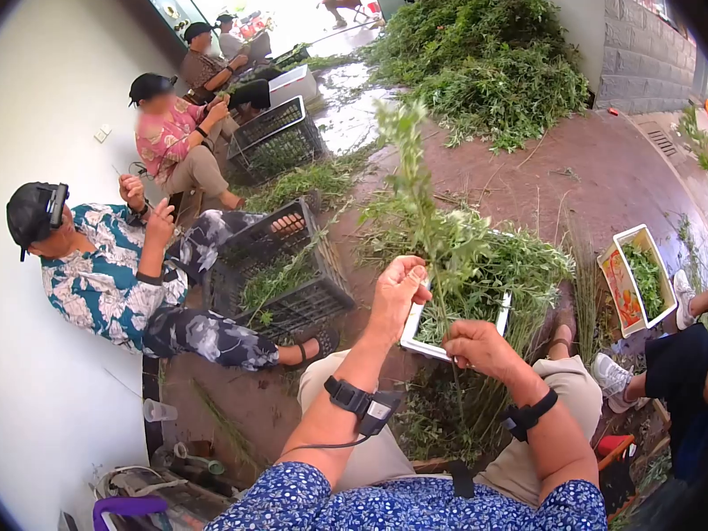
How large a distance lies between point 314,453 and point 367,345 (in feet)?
0.578

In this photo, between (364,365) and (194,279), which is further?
(194,279)

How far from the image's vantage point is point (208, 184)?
121.5 centimetres

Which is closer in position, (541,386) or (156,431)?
(541,386)

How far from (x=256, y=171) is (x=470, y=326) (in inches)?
55.30

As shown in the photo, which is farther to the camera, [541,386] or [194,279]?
[194,279]

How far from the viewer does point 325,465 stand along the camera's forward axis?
0.299 metres

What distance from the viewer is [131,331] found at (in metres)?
0.517

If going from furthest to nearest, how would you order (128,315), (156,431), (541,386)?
(156,431), (128,315), (541,386)

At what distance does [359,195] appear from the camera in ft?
3.957

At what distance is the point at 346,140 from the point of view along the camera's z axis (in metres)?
1.414

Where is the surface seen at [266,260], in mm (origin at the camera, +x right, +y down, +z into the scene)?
(-368, -21, 1105)

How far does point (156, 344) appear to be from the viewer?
61.3cm

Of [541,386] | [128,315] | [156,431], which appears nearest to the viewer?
[541,386]

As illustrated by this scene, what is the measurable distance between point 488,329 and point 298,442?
31.4 cm

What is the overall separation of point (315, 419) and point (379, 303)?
190 mm

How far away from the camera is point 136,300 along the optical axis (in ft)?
1.715

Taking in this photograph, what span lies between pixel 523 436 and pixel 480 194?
3.081ft

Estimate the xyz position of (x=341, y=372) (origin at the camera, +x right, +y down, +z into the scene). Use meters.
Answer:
(-0.017, 0.151, 0.364)

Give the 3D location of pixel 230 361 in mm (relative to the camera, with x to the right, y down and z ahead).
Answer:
(-340, 268, 667)

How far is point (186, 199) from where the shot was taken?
175.8 centimetres

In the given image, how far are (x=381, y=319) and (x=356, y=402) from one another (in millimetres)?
122

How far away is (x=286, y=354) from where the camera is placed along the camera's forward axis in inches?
32.42
